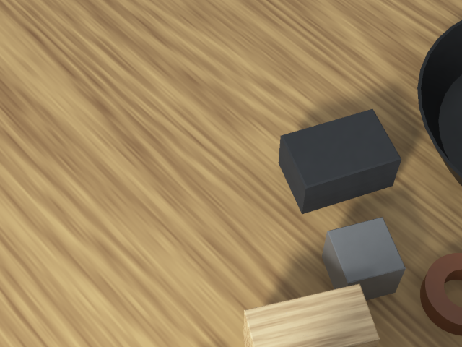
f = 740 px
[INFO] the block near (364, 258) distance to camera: 21 inches
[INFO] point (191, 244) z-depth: 24 inches
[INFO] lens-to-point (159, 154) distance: 26 inches
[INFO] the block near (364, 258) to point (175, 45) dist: 12 inches
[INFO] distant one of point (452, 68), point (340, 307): point (452, 68)
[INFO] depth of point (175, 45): 28 inches
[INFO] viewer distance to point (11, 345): 22 inches
